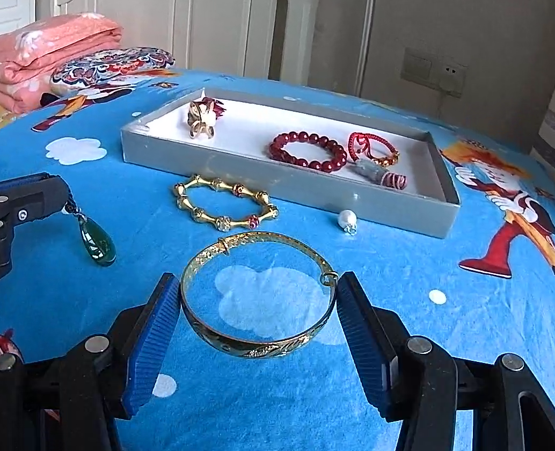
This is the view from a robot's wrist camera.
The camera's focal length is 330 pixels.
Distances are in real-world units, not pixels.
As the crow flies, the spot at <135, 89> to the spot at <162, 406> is 49.0 cm.
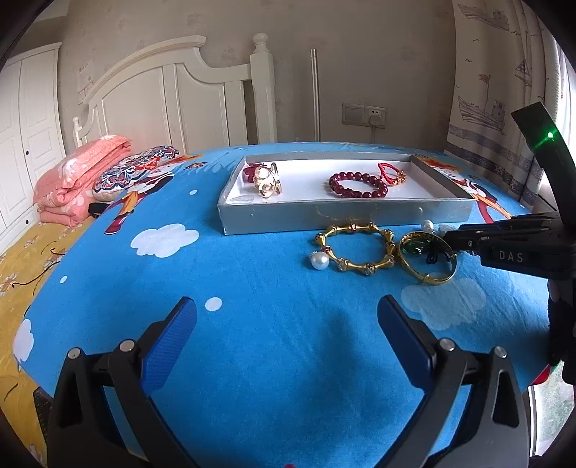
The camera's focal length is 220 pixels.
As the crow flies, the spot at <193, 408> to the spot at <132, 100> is 130.8 cm.
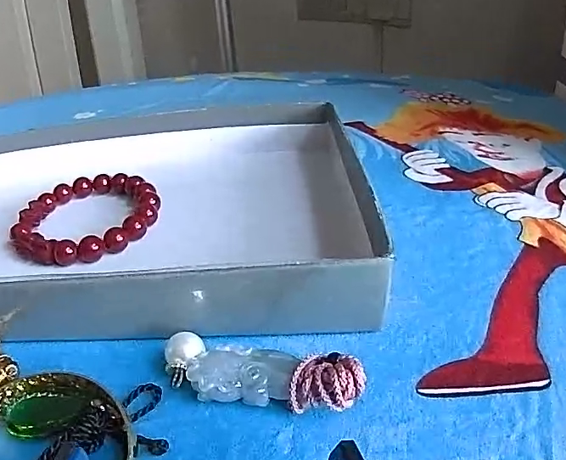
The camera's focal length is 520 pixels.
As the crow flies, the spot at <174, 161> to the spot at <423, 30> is 59.3 cm.
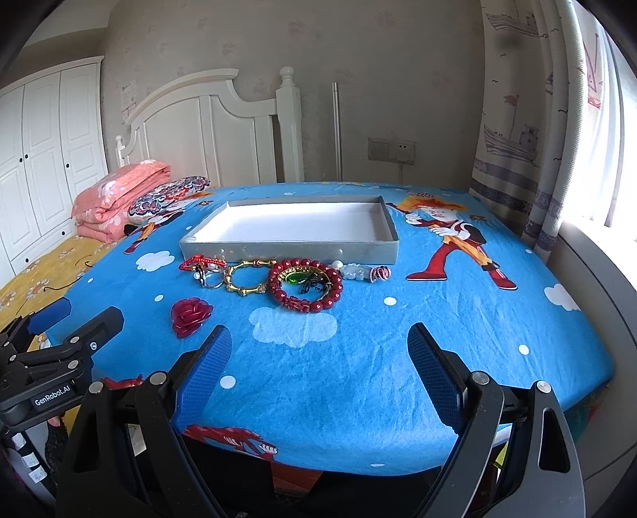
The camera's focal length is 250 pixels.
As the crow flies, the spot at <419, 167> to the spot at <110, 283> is 95.9 cm.
